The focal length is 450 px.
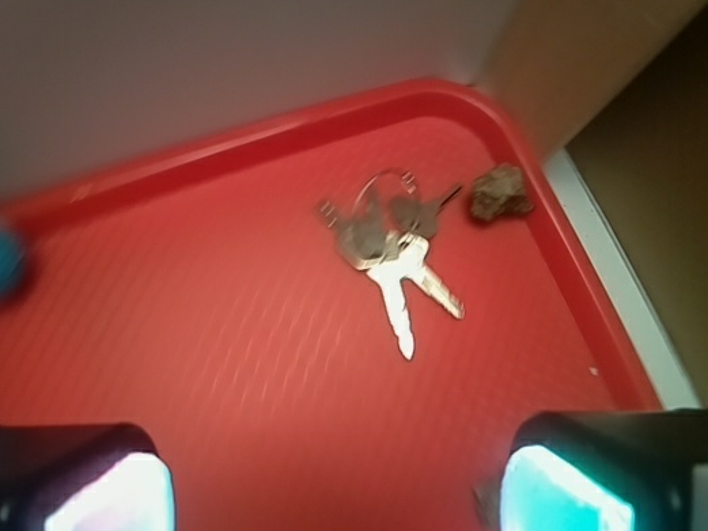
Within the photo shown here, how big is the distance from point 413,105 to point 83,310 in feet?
0.774

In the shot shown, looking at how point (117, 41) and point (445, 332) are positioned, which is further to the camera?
point (445, 332)

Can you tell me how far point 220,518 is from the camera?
0.697 feet

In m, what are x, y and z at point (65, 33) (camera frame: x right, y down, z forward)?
(-0.123, -0.101, 0.180)

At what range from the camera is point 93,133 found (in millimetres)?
234

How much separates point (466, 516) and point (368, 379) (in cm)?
8.9

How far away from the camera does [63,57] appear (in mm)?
190

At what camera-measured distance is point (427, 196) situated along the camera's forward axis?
28.6cm

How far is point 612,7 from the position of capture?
0.670ft

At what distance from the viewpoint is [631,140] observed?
26.6 centimetres

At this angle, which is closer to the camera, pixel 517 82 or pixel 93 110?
pixel 93 110

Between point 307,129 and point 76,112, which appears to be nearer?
point 76,112

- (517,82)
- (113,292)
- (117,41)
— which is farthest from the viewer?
(517,82)

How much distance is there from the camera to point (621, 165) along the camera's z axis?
277 millimetres

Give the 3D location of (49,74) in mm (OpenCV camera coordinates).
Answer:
(-140, -90, 195)

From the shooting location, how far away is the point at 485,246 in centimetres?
27.9

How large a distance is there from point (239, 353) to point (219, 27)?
0.164 m

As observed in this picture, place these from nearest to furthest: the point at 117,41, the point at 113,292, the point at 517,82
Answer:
the point at 117,41 → the point at 113,292 → the point at 517,82

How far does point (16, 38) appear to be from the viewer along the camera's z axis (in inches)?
6.79

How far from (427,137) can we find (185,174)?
15.5 cm

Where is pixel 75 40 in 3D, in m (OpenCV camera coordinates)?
(-0.121, -0.100, 0.185)

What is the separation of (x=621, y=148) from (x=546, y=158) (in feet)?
0.146

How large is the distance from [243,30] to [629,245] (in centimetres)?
25.9
